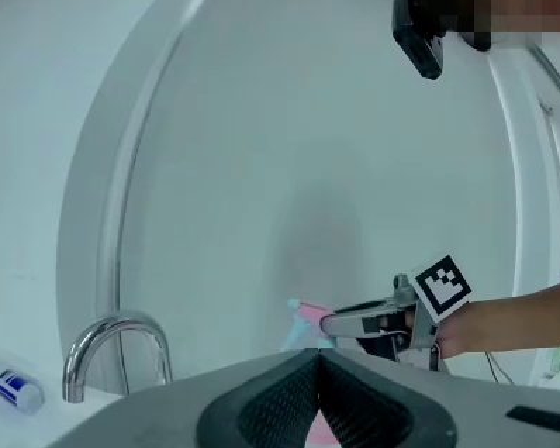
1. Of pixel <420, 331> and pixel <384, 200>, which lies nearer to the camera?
Pixel <420, 331>.
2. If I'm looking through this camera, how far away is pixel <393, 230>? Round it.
Approximately 55 cm.
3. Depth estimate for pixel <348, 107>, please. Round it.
Approximately 58 cm.
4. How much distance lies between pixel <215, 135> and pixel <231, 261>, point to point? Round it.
Approximately 32 cm.
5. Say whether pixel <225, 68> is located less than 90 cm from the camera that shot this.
Yes.
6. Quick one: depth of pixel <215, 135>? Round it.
Approximately 53 cm.
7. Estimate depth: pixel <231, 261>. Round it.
Approximately 50 cm.
